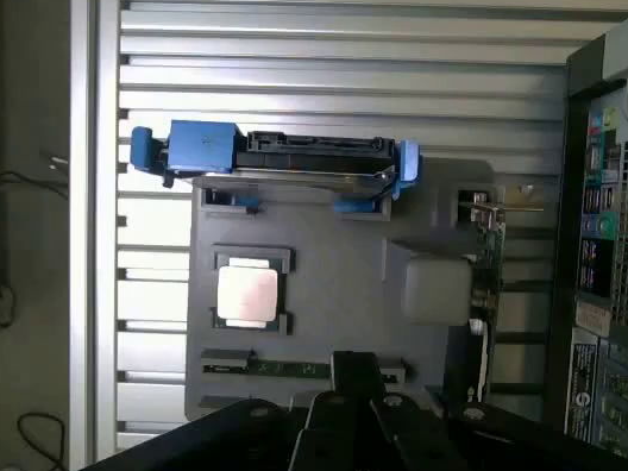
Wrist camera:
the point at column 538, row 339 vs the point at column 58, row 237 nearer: the point at column 538, row 339
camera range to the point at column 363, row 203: 30.5 cm
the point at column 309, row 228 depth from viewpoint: 34.1 cm
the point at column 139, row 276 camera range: 35.9 cm
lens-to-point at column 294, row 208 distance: 34.1 cm
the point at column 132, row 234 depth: 35.6 cm
